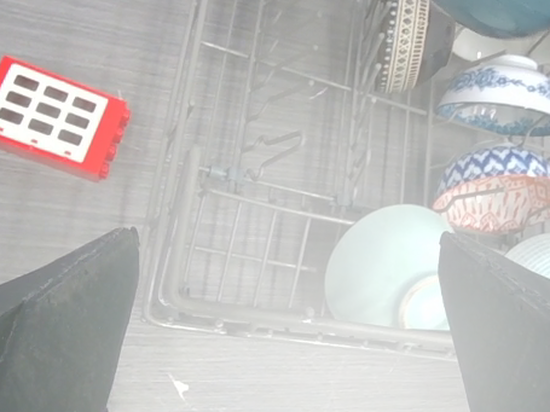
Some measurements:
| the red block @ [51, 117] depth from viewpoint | 40 cm |
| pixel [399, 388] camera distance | 48 cm |
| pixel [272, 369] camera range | 45 cm |
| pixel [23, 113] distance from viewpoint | 39 cm |
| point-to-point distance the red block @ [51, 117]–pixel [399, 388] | 38 cm |
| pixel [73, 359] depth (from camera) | 11 cm |
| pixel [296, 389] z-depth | 45 cm |
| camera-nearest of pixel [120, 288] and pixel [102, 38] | pixel [120, 288] |
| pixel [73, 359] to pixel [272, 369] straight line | 36 cm |
